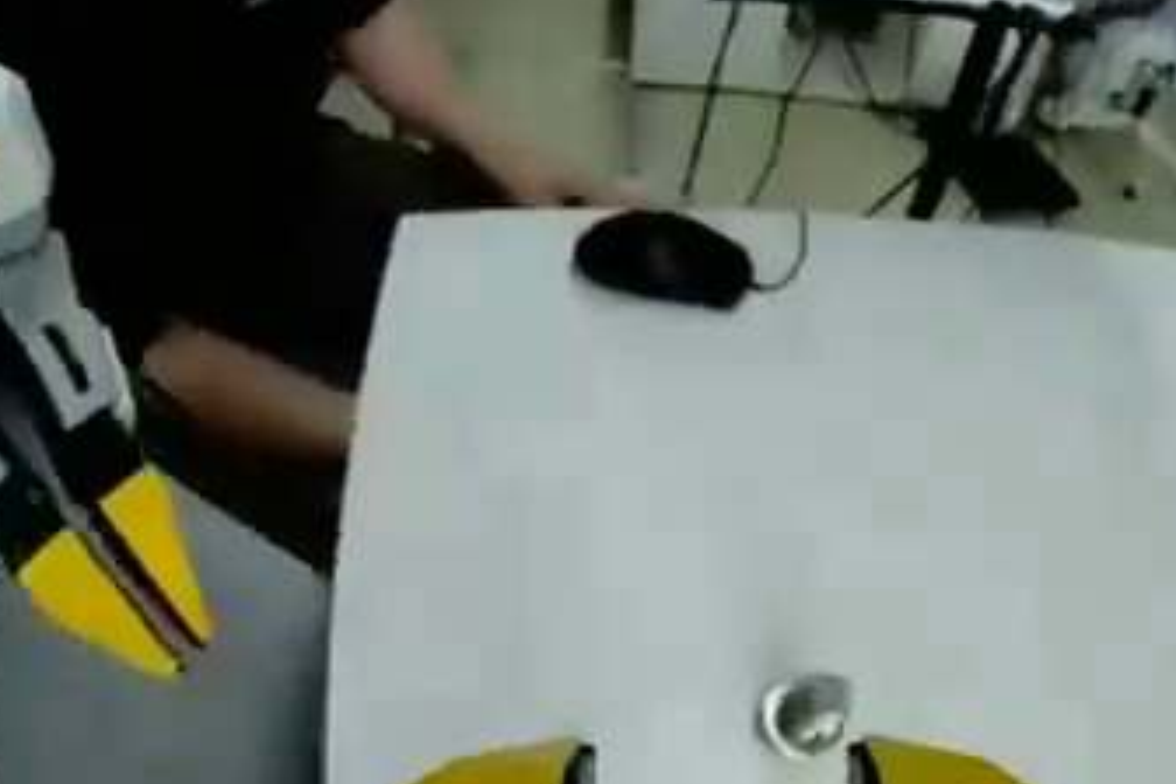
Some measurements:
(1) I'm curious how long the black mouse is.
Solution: approx. 10.7 centimetres
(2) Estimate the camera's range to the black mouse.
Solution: approx. 44.6 centimetres
